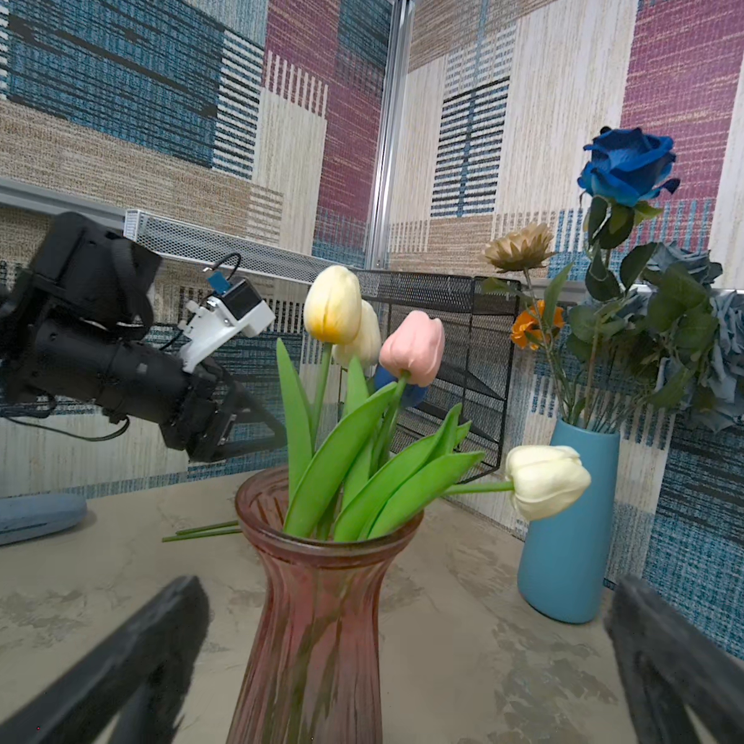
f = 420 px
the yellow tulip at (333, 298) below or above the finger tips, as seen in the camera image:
above
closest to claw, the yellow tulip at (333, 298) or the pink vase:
pink vase
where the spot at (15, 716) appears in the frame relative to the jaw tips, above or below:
below
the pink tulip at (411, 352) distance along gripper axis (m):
0.157
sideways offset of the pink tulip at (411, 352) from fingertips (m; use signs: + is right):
0.005
